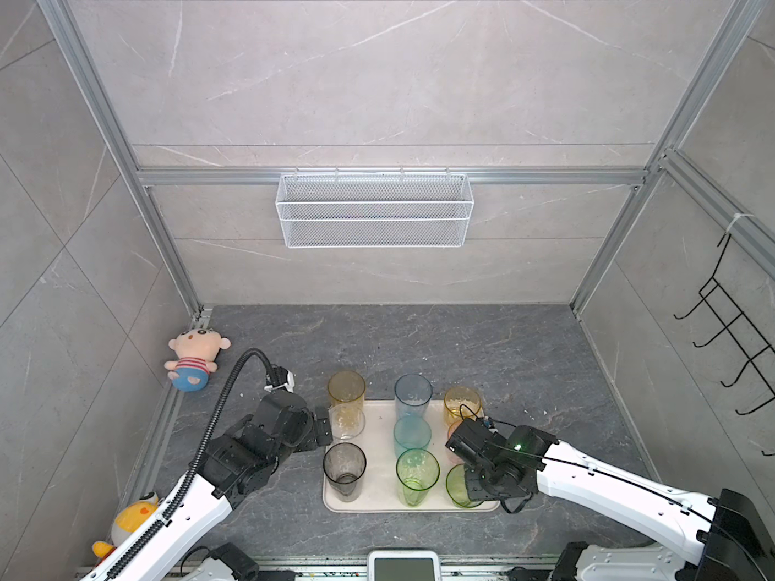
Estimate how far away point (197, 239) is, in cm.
109.2
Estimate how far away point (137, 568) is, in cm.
42.2
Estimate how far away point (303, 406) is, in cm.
57.3
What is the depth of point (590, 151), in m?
0.92
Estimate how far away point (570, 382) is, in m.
1.07
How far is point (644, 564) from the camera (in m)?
0.52
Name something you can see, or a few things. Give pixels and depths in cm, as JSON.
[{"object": "teal glass", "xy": [409, 432], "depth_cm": 96.3}, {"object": "dark grey smoked glass", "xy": [350, 459], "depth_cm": 76.7}, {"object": "tall green glass", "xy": [413, 472], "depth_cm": 76.2}, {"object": "pink bear plush toy", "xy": [197, 350], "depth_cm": 103.8}, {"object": "white digital timer display", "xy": [395, 575], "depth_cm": 73.2}, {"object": "white wire mesh basket", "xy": [434, 214], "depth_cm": 90.5}]
